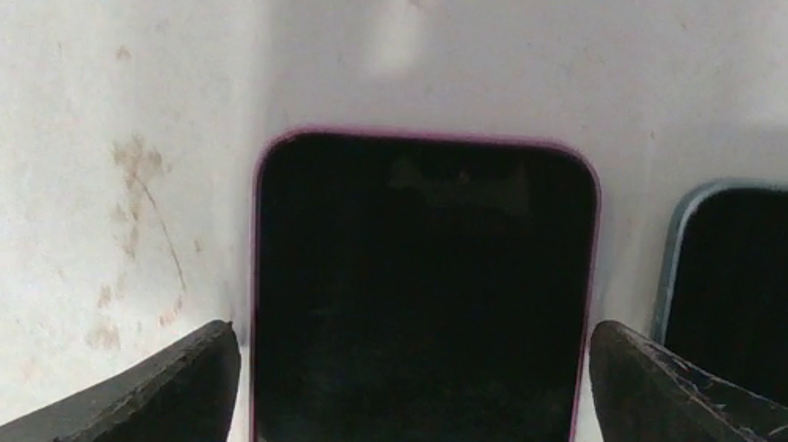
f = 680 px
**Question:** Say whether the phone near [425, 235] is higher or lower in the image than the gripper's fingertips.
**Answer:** higher

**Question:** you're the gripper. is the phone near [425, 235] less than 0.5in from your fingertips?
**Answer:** no

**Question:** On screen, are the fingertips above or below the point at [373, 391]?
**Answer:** above

